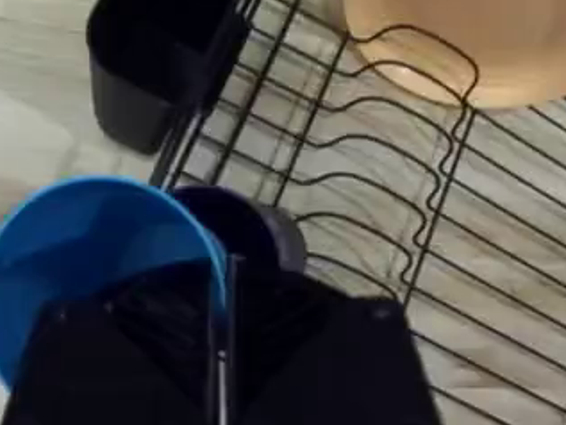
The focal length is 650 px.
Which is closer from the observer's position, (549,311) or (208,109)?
(208,109)

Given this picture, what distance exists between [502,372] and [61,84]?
0.363m

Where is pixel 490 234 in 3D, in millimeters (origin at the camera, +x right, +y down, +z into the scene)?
(150, 16, 499)

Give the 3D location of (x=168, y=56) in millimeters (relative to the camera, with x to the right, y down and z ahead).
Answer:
(-70, -96, 394)

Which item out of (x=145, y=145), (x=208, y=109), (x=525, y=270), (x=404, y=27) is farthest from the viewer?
(x=525, y=270)

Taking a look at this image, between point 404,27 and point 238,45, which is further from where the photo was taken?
point 404,27

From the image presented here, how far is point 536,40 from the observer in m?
0.441

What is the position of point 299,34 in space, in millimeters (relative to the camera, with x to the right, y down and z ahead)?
(10, -124, 459)

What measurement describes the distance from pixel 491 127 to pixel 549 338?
0.162 meters

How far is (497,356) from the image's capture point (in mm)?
487

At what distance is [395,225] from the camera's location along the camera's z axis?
0.469 m

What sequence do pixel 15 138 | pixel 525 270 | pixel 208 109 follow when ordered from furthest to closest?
pixel 525 270
pixel 208 109
pixel 15 138

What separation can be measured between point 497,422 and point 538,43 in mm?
260

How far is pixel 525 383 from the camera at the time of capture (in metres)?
0.493

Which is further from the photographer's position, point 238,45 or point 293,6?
point 293,6

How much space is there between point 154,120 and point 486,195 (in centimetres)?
29.1

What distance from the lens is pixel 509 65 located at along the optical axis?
0.460m

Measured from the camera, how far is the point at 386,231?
0.465 metres

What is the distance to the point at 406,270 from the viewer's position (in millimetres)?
463

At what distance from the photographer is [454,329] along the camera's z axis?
0.476m

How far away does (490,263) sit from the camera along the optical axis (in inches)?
19.53

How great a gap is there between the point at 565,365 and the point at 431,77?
237 millimetres

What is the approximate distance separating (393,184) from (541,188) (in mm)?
129
